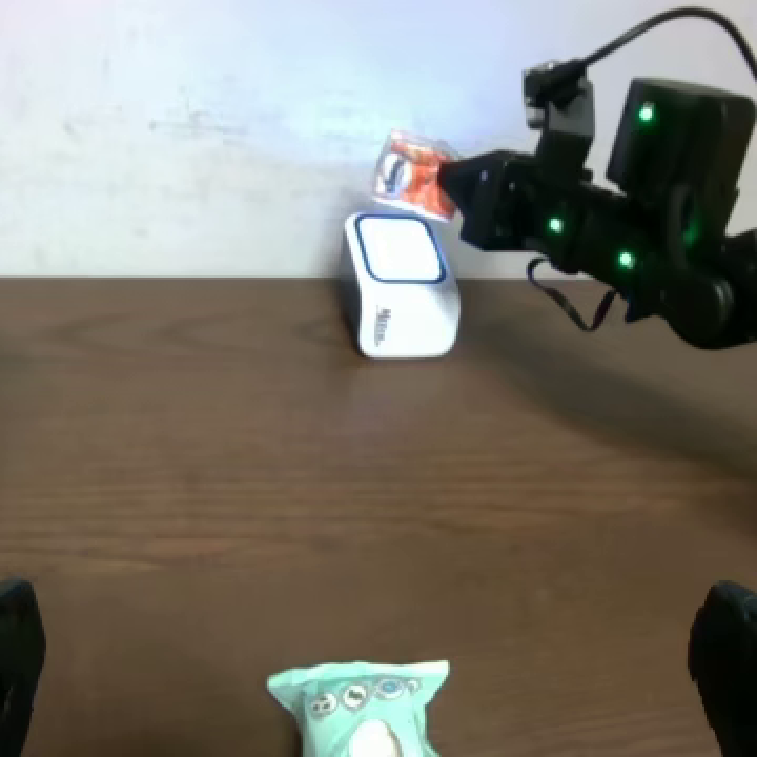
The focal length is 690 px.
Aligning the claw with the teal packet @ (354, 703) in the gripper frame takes 3 mm to the left and 192 mm down.
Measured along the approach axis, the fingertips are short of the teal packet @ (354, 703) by 139 mm.
